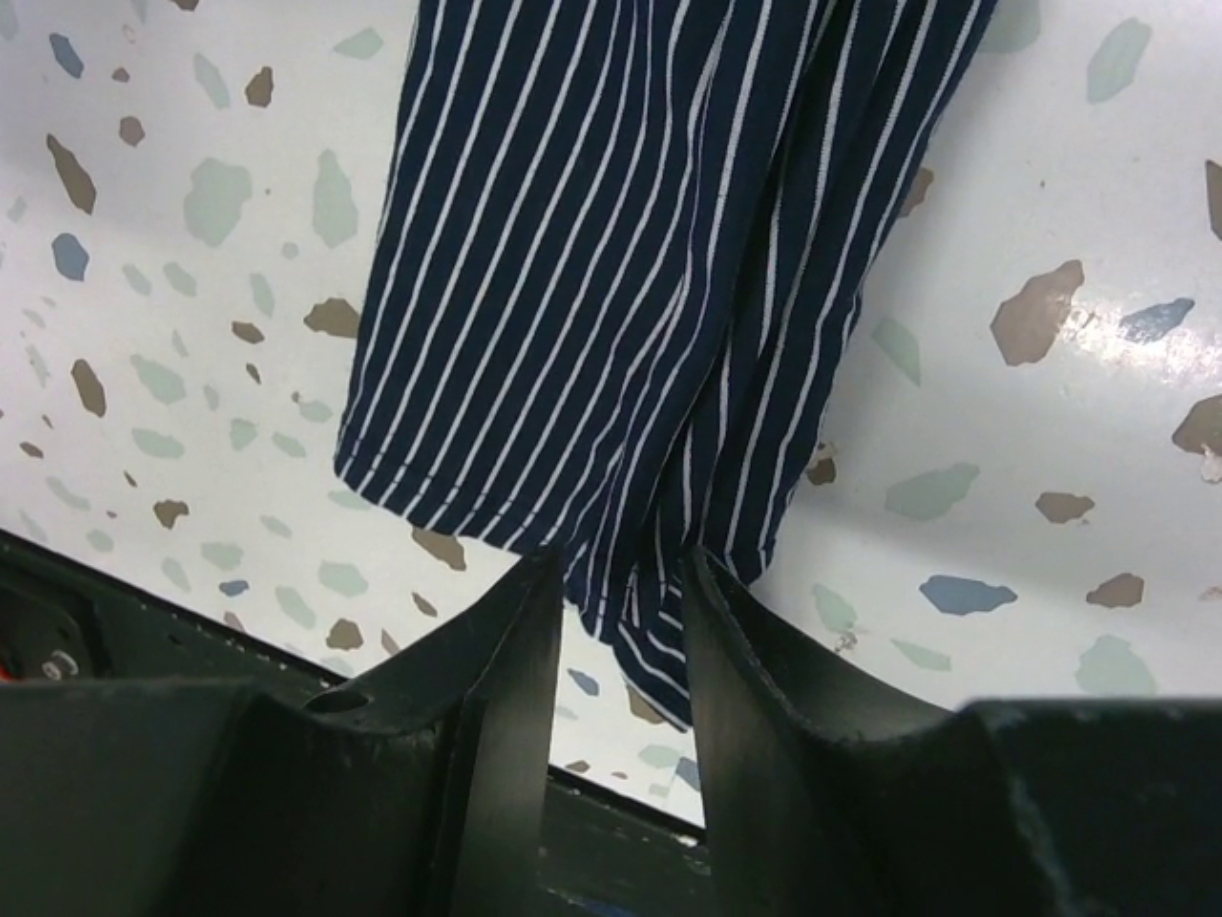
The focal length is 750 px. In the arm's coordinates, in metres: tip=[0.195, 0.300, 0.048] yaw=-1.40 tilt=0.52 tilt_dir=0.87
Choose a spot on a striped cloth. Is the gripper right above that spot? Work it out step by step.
Striped cloth: pixel (646, 191)
Going straight down, the gripper lands at: (636, 534)
Error right in the image ≈ -0.005 m
Error up in the image ≈ 0.065 m
Image right, in the arm's axes = (cos(yaw), sin(yaw)) = (cos(-1.40), sin(-1.40)) = (0.170, -0.985)
Image up, in the arm's axes = (-sin(yaw), cos(yaw)) = (0.985, 0.170)
Move = error right · image right + error up · image up = -0.005 · (0.170, -0.985) + 0.065 · (0.985, 0.170) = (0.063, 0.016) m
Goal = tip + move = (0.195, 0.300) + (0.063, 0.016) = (0.258, 0.316) m
Distance to move = √(0.063² + 0.016²) = 0.065 m
Lined up (within 0.02 m)? 0.065 ≥ 0.02, so no
